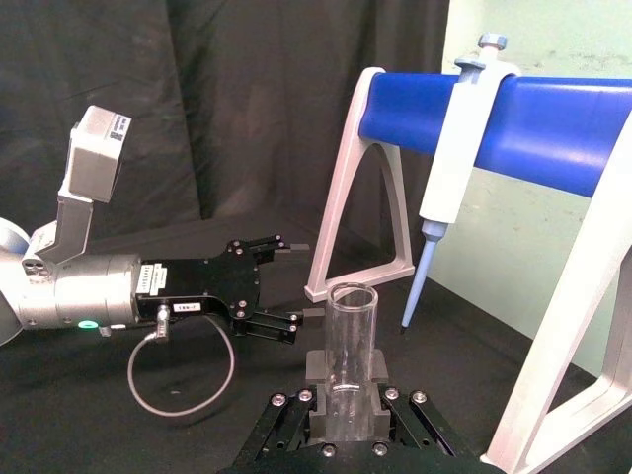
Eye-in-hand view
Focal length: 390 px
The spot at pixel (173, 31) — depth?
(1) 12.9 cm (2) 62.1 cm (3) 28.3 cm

(2)

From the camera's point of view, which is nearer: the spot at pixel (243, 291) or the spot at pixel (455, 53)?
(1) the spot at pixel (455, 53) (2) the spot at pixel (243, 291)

(2)

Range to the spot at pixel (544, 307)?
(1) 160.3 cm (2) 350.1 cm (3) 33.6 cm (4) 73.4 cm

(4)

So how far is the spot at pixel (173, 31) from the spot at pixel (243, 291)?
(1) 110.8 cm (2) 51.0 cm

(2)

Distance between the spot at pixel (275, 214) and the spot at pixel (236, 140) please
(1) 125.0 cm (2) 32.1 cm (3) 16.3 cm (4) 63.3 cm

(3)

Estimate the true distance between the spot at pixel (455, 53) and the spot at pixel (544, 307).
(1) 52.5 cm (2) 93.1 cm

(1)

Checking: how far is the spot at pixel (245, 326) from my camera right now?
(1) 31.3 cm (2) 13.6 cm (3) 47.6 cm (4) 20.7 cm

(1)

